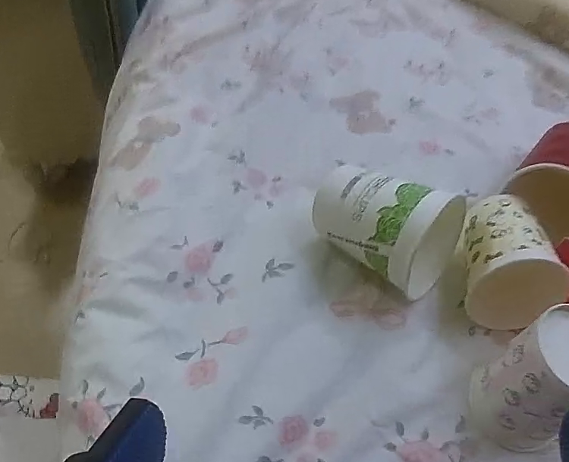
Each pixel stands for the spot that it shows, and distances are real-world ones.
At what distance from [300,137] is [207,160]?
0.08 m

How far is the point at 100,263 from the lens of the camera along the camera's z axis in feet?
0.97

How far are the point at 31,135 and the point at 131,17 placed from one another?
50.8 cm

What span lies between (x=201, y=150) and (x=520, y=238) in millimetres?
246

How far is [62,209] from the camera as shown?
0.98m

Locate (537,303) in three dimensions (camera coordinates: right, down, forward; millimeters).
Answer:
(157, 44, 259)

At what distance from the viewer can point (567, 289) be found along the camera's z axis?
9.70 inches

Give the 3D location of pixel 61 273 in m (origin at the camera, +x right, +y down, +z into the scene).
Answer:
(-0.460, 0.077, 0.876)

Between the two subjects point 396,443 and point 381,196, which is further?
point 381,196

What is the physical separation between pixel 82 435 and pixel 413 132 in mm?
355

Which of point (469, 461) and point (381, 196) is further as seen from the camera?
point (381, 196)

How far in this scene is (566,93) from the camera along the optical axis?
1.522 feet

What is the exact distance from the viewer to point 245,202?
341mm

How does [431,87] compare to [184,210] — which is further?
[431,87]

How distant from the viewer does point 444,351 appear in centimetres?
26.8

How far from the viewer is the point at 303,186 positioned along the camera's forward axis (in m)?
0.36

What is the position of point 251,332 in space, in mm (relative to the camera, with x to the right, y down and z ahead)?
(-20, 59, 271)

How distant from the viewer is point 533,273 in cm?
24.2

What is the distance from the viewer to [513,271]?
243 mm

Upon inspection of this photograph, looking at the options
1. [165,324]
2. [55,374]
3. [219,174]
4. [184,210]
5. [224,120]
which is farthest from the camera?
[55,374]

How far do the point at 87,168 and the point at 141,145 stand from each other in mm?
777

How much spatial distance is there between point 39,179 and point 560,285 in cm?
112.5

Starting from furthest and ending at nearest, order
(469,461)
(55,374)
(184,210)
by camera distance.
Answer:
(55,374) → (184,210) → (469,461)
